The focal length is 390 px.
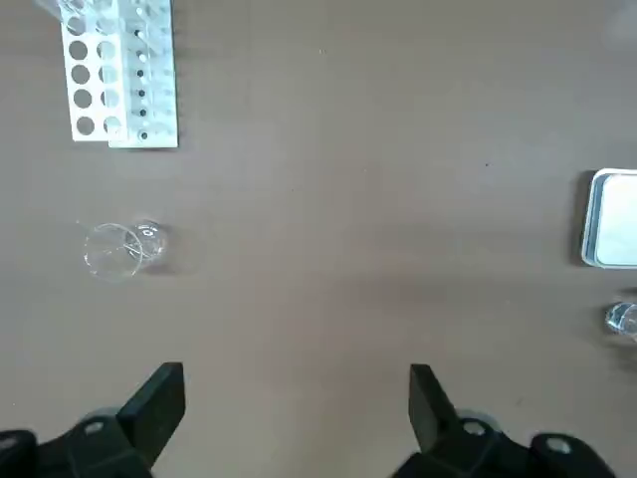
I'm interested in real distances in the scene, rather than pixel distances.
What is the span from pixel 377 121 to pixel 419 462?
552 mm

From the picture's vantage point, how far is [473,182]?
591 millimetres

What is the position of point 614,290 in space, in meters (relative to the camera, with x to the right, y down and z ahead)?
(0.476, 0.074, 0.618)

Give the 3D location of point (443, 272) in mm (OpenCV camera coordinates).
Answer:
(195, 44, 610)

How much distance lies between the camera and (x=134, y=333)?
2.027ft

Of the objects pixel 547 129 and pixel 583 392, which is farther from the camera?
pixel 583 392

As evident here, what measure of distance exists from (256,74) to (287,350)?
0.427m

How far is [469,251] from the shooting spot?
1.988 feet

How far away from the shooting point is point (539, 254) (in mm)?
608

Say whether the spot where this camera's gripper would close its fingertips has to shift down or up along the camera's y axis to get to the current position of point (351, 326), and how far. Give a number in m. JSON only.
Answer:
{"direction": "down", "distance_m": 0.080}

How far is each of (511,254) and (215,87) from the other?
1.706 feet

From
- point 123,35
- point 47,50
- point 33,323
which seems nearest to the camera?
point 123,35

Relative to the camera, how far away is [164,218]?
592 mm

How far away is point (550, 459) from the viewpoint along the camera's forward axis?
0.084 metres

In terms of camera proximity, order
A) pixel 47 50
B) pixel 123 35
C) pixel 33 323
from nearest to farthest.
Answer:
pixel 123 35
pixel 47 50
pixel 33 323

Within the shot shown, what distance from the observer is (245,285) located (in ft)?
1.997

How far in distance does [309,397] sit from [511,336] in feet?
1.135

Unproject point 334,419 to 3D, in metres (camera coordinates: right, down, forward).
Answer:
(0.025, 0.293, 0.643)

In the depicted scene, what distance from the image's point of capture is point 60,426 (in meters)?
0.639

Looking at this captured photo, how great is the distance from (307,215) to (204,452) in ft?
1.436

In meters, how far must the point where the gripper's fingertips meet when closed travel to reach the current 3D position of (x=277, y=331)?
0.476

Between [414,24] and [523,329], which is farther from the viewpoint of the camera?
[523,329]

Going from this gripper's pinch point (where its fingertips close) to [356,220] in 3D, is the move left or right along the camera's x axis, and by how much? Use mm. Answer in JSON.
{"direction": "right", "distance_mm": 65}

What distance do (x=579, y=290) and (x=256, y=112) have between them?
582 mm

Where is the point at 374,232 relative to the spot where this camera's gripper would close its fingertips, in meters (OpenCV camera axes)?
(0.093, -0.069, 0.444)

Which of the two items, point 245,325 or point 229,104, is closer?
point 229,104

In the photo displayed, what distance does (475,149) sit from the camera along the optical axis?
0.584 m
